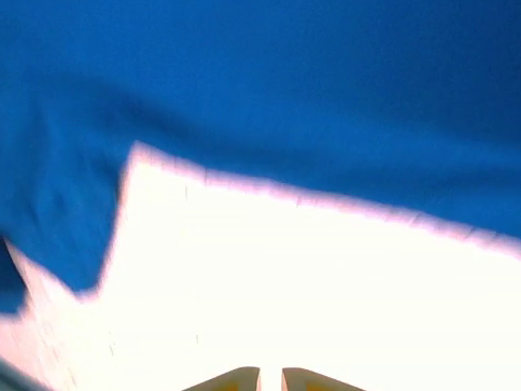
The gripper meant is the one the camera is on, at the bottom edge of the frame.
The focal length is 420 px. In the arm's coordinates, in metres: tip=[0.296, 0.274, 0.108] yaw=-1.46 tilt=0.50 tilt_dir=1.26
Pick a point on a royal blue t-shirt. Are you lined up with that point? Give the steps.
Royal blue t-shirt: pixel (441, 93)
Going straight down, the gripper lands at: (372, 261)
Error right in the image ≈ 0.022 m
Error up in the image ≈ 0.065 m
Image right, in the arm's axes = (cos(yaw), sin(yaw)) = (cos(-1.46), sin(-1.46)) = (0.111, -0.994)
Image up, in the arm's axes = (-sin(yaw), cos(yaw)) = (0.994, 0.111)
Move = error right × image right + error up × image up = 0.022 × (0.111, -0.994) + 0.065 × (0.994, 0.111) = (0.067, -0.015) m
Goal = tip + move = (0.296, 0.274) + (0.067, -0.015) = (0.363, 0.259) m
Length of the move = √(0.067² + (-0.015)²) = 0.069 m
Lined up (within 0.02 m)? 0.069 ≥ 0.02, so no
